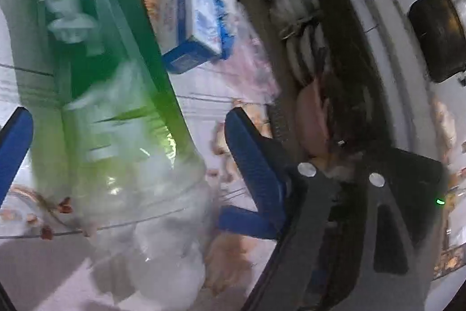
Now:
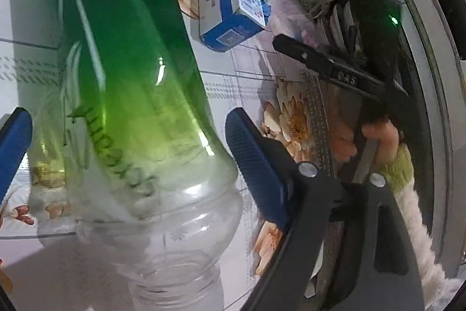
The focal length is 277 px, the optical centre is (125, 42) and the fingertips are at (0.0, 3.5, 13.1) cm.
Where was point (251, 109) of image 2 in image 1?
[204, 129]
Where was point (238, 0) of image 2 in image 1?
[192, 27]
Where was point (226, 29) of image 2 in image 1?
[180, 54]
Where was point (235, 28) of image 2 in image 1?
[189, 53]
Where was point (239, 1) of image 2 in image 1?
[194, 28]
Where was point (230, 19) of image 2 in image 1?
[183, 44]
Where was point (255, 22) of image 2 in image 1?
[208, 49]
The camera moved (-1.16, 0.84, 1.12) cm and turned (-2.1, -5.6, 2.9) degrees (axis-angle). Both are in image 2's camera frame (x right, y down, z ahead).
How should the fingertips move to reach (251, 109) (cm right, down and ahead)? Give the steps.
In image 1: (204, 129)
Lens distortion: too large to triangulate
Depth by eye ≈ 21.9 cm
Right of the camera ≈ 11.0 cm
Down from the camera ≈ 5.8 cm
Offset = (right, down, depth) - fingertips = (11.0, 5.8, 21.9) - (0.0, 3.5, 13.1) = (11.0, 2.3, 8.8) cm
Between the fingers? no
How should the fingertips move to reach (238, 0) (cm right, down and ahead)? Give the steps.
In image 1: (192, 27)
Lens distortion: too large to triangulate
Depth by eye ≈ 18.9 cm
Right of the camera ≈ 8.2 cm
Down from the camera ≈ -3.1 cm
Offset = (right, down, depth) - fingertips = (8.2, -3.1, 18.9) - (0.0, 3.5, 13.1) = (8.2, -6.6, 5.8) cm
Between the fingers? no
